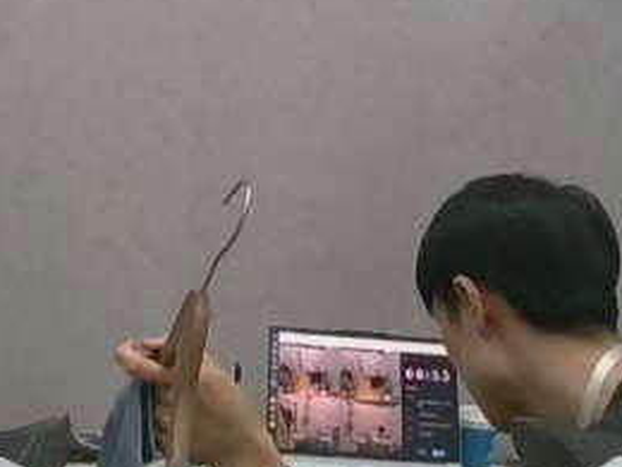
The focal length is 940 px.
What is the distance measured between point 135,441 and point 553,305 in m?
0.43

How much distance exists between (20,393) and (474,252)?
3.782 ft

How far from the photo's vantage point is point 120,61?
72.18 inches

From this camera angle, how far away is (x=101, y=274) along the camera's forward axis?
1822 millimetres

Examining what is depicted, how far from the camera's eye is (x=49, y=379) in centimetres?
180.4

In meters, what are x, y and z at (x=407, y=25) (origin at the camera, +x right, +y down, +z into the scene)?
(0.195, -0.425, 1.920)

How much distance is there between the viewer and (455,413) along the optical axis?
5.593 ft

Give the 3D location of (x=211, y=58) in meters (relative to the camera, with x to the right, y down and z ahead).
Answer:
(-0.200, -0.350, 1.860)

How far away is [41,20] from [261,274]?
0.67m

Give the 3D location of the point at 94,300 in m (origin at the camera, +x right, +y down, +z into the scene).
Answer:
(-0.426, 0.131, 1.819)

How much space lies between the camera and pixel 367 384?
1.69m

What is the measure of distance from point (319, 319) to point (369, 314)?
102mm

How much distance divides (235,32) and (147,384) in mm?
1242

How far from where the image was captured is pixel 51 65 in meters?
1.81

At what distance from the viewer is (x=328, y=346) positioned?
170.9 cm

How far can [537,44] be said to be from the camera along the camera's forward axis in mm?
1959

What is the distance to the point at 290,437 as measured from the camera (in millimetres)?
1630

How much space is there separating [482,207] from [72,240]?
1.07 metres
